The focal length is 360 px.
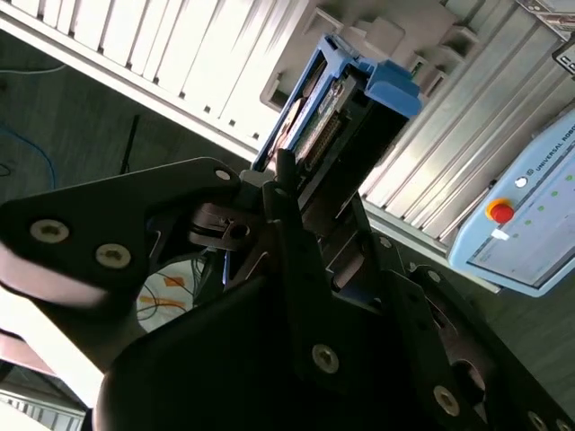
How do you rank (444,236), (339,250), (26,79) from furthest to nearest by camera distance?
(26,79) → (444,236) → (339,250)

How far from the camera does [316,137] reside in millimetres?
141

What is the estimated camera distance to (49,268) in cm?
6.3

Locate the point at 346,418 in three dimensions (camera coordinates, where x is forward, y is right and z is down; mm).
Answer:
(64, 11, 37)

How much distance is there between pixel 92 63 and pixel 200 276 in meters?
1.142

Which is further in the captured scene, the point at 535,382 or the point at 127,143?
the point at 127,143

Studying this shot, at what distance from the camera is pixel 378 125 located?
0.124 meters

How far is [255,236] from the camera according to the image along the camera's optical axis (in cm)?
11.6

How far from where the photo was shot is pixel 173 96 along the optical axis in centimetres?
50.7

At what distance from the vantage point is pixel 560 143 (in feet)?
1.567

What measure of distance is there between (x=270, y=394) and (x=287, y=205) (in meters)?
0.060

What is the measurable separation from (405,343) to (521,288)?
2.218 feet

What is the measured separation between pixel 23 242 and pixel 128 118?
1.468 metres

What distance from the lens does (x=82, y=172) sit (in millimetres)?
1496

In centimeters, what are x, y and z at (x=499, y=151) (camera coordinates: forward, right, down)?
(53.0, 32.0, -9.4)

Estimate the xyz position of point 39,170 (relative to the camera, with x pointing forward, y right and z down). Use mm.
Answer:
(1496, -1053, -185)

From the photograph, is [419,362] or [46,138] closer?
[419,362]

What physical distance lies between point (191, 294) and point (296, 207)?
1.630m

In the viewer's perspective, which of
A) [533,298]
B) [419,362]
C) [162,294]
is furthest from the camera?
[533,298]

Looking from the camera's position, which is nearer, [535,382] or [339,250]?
[535,382]

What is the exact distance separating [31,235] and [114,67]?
507mm

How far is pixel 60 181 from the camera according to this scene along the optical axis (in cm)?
152.3

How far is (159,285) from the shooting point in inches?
63.82
